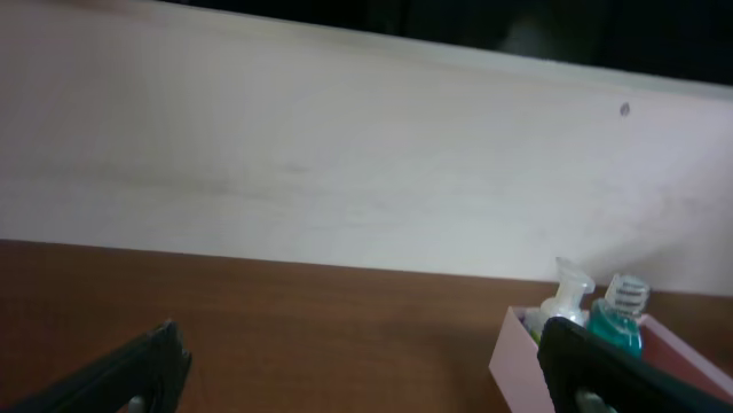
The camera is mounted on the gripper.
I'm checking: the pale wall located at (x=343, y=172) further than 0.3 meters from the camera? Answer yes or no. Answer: yes
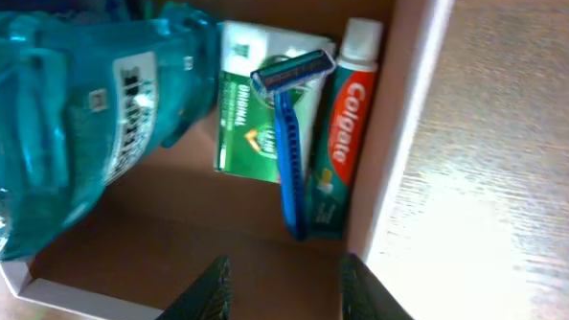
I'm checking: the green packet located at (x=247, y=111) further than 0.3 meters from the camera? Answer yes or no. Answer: no
